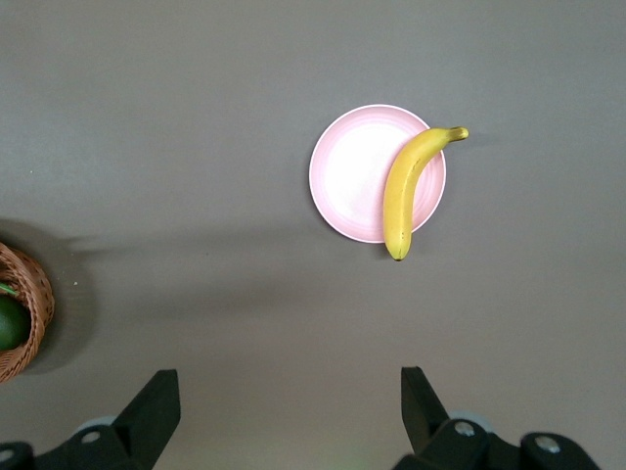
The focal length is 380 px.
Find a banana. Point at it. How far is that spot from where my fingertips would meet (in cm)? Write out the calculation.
Where the fingertips would meet: pixel (290, 374), depth ≈ 16.4 cm
Banana: pixel (410, 187), depth ≈ 51.8 cm
Ahead = object depth − fingertip depth = 51.8 − 16.4 = 35.4 cm
Right of the fingertips ≈ 14.1 cm
Down from the fingertips ≈ -12.7 cm
Distance = √(ahead² + right² + down²) = √(35.4² + 14.1² + (-12.7)²) = 40.2 cm
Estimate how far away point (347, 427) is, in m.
0.633
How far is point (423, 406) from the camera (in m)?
0.118
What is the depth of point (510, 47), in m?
0.532
